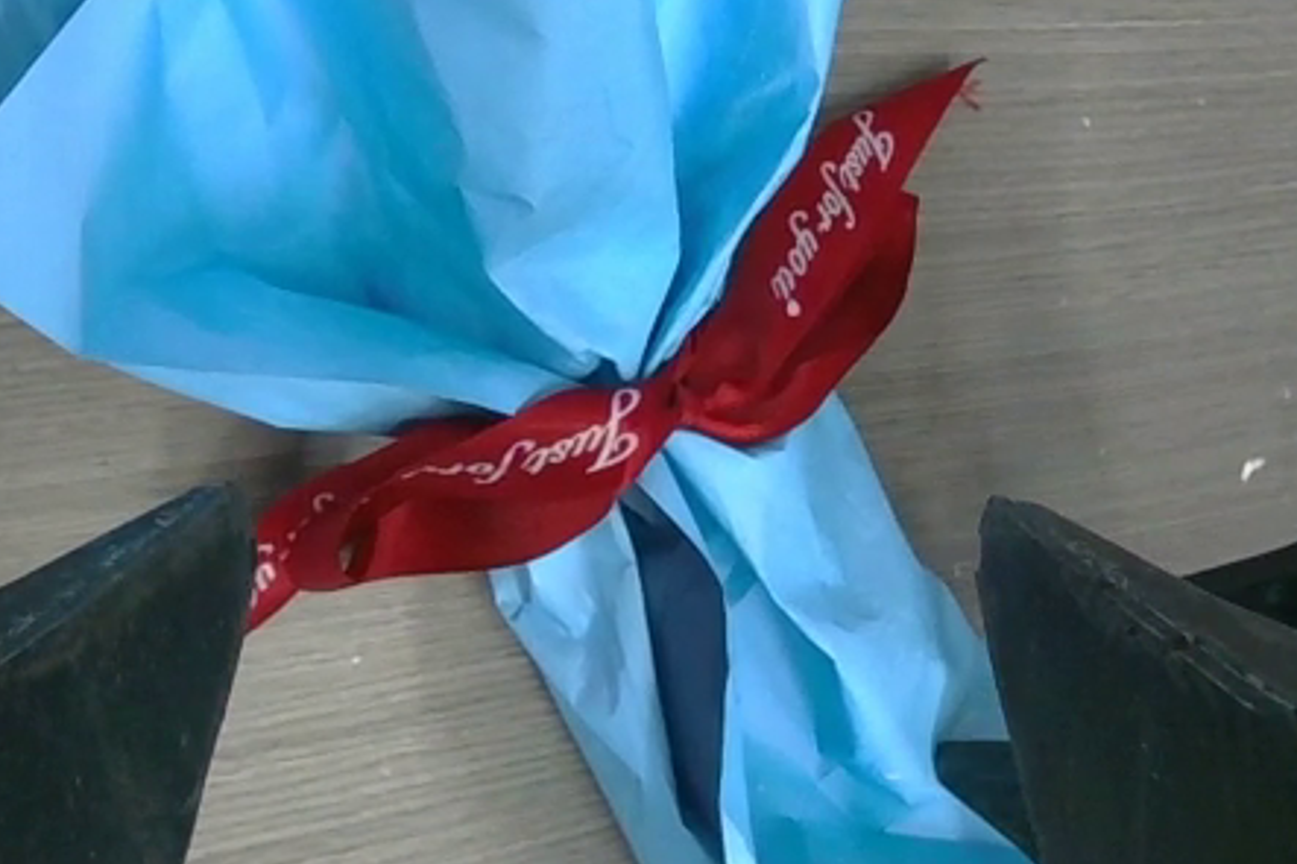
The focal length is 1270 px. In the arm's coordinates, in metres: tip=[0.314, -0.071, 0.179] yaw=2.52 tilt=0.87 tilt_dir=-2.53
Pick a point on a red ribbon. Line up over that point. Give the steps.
Red ribbon: at (481, 493)
Going straight down, the gripper lands at: (423, 420)
Error right in the image ≈ 0.011 m
Error up in the image ≈ -0.014 m
Image right, in the arm's axes = (cos(yaw), sin(yaw)) = (cos(2.52), sin(2.52)) = (-0.813, 0.582)
Image up, in the arm's axes = (-sin(yaw), cos(yaw)) = (-0.582, -0.813)
Move = error right × image right + error up × image up = 0.011 × (-0.813, 0.582) + (-0.014) × (-0.582, -0.813) = (-0.001, 0.018) m
Goal = tip + move = (0.314, -0.071) + (-0.001, 0.018) = (0.313, -0.053) m
Distance to move = √((-0.001)² + 0.018²) = 0.018 m
Lined up before moving (within 0.02 m)? 0.018 < 0.02, so yes
